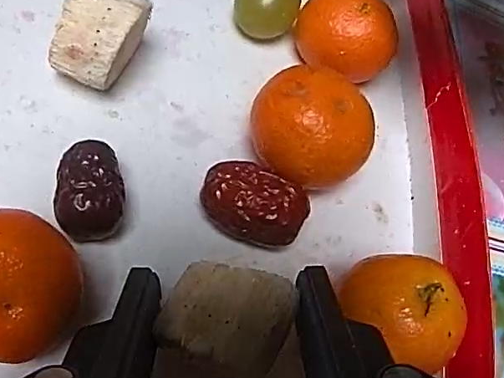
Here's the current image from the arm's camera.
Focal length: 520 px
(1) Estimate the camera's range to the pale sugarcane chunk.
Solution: 0.105m.
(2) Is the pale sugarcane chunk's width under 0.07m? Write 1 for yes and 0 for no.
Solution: 1
